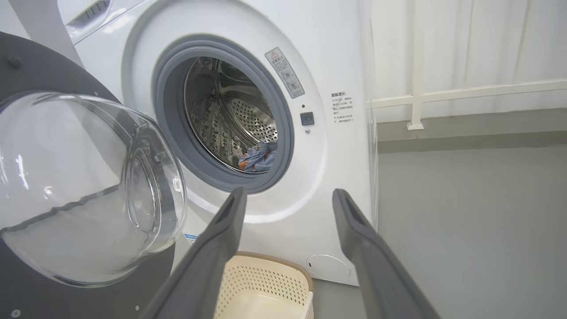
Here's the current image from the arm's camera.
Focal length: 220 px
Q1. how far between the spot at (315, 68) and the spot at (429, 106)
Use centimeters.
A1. ~114.0 cm

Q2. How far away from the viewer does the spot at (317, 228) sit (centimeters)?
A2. ~48.4 cm

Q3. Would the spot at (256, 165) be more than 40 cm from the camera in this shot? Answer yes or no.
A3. Yes

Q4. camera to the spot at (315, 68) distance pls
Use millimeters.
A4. ~311 mm

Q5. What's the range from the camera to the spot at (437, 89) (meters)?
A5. ~1.043 m

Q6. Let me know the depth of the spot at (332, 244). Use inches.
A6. ~19.5 in

